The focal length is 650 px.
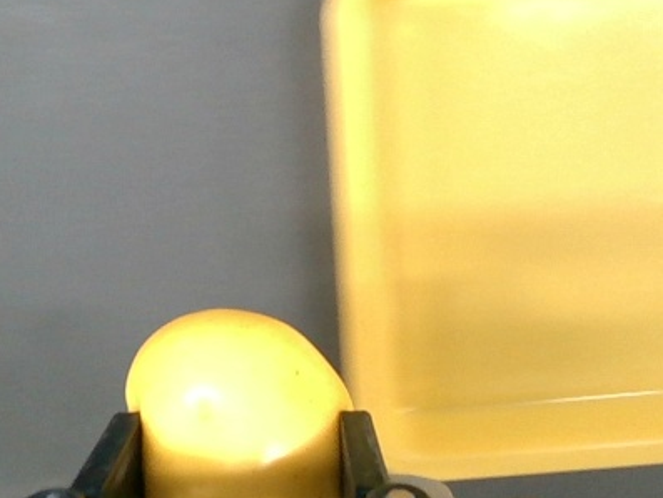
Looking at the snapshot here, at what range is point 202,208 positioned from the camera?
32.1cm

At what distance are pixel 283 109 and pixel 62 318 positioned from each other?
0.157m

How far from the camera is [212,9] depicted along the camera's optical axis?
11.83 inches

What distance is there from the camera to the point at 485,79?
31.7 cm

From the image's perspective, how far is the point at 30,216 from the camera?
12.41 inches

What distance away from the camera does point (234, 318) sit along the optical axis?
0.173 meters

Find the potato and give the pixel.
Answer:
(232,406)

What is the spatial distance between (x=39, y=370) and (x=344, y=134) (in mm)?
202

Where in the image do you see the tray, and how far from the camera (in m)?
[582, 156], 0.330 m

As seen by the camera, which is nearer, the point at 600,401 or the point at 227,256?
the point at 227,256

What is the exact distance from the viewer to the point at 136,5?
29.7 centimetres

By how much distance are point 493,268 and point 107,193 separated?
199 mm

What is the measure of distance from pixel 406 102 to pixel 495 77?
0.044 meters

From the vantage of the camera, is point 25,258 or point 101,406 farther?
point 101,406

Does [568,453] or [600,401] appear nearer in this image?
[568,453]

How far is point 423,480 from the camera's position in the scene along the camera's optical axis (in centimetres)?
32.9

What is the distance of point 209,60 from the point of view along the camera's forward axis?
306 millimetres

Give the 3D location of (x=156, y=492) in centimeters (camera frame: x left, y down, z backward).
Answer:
(4.2, 5.9, -15.5)

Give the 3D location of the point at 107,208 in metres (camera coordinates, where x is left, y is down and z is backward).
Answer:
(0.113, -0.020, -0.317)
